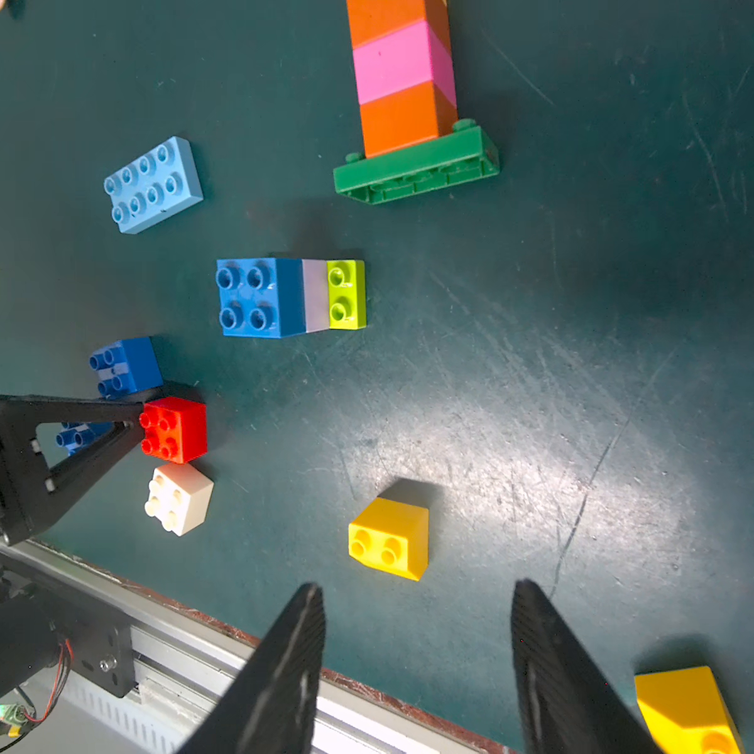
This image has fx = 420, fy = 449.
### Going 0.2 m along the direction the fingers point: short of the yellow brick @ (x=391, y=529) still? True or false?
False

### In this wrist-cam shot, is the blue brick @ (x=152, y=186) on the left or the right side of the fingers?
left

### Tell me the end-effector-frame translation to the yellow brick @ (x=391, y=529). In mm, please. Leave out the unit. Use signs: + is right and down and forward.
-8, 66, 87

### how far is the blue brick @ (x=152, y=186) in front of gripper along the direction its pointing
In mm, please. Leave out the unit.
198

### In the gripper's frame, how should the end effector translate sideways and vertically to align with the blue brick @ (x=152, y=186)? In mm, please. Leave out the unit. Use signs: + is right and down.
-148, -68

